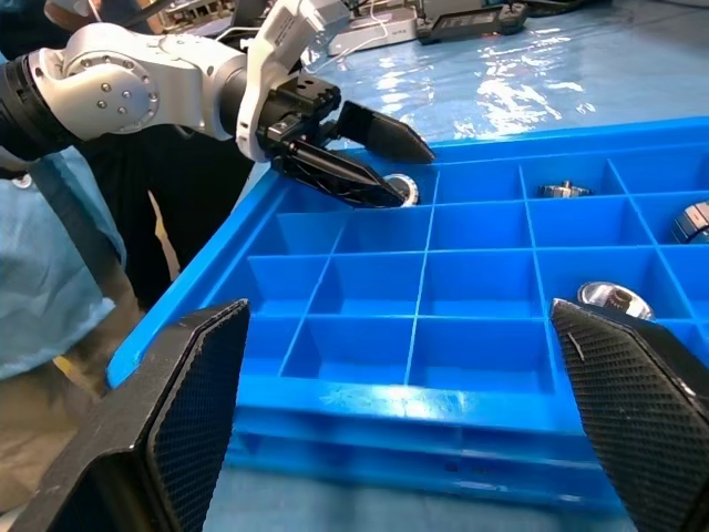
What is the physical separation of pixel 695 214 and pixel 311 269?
0.203 meters

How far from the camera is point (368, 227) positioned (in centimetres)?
28.0

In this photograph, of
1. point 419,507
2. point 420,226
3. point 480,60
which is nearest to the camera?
point 419,507

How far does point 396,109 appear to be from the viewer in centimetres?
56.6

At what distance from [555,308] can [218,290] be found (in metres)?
0.181

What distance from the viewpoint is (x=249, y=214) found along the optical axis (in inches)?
10.76

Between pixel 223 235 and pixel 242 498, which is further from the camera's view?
pixel 223 235

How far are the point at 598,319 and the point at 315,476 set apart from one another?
0.477 ft

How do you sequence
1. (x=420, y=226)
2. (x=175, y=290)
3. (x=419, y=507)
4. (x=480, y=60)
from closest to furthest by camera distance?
(x=419, y=507), (x=175, y=290), (x=420, y=226), (x=480, y=60)

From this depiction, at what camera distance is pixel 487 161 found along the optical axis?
0.284 meters

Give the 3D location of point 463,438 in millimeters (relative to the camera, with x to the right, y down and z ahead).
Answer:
(38, 57, 144)

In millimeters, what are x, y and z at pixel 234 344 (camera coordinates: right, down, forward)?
(-23, 16, 89)

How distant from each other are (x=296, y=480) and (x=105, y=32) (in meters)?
0.269

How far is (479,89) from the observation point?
0.563 meters

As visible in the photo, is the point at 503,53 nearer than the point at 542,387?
No

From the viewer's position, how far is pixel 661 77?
47.0 centimetres

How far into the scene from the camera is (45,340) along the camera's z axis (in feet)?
2.124

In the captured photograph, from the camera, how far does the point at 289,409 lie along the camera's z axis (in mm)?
152

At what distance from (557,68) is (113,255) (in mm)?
821

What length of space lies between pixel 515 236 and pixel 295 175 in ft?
0.450

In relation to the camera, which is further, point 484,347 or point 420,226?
point 420,226

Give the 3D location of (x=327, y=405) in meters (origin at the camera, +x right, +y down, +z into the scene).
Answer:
(-0.007, 0.047, 0.148)

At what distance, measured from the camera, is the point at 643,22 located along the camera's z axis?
2.180 ft
